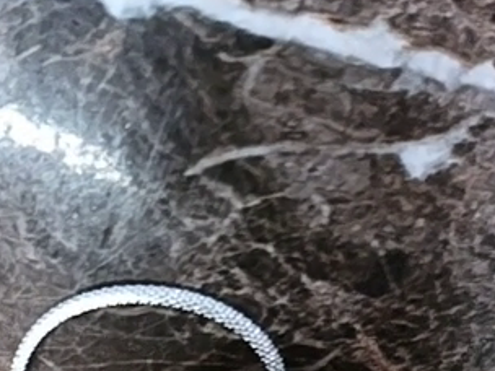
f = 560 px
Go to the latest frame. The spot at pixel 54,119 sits 9cm from the camera.
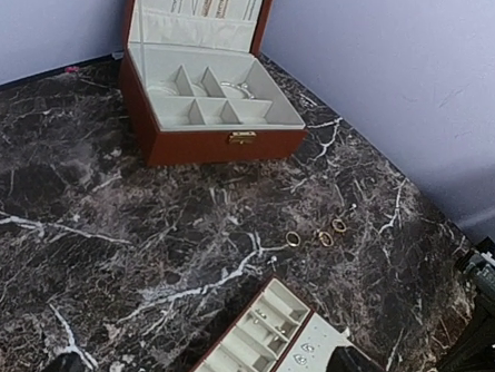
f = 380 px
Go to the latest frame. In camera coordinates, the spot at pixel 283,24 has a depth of 81cm.
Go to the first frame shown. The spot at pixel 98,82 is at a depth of 8cm.
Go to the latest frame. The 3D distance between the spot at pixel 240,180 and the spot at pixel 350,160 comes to 24cm.
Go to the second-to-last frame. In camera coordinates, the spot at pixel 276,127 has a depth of 8cm.
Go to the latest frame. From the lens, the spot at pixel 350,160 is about 65cm away.
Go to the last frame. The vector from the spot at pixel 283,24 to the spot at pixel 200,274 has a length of 63cm.
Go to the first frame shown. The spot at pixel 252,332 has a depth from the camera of 10cm.
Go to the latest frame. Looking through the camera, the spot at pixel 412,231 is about 60cm away.
